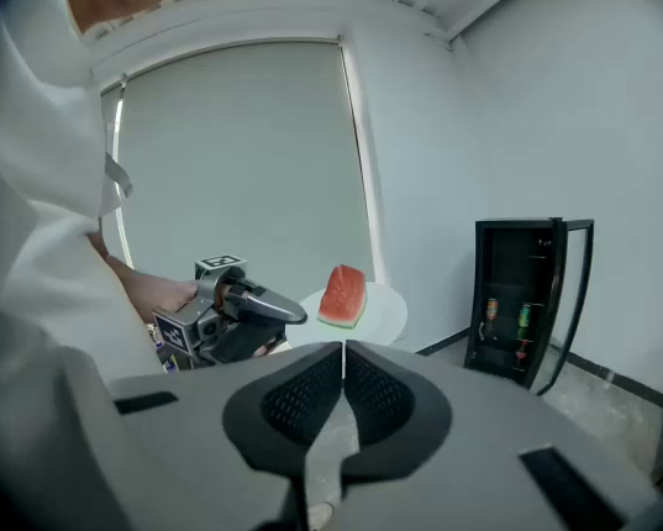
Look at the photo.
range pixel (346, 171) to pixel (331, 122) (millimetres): 329
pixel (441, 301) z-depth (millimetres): 1236
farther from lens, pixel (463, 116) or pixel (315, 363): pixel (463, 116)
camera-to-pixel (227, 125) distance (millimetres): 877
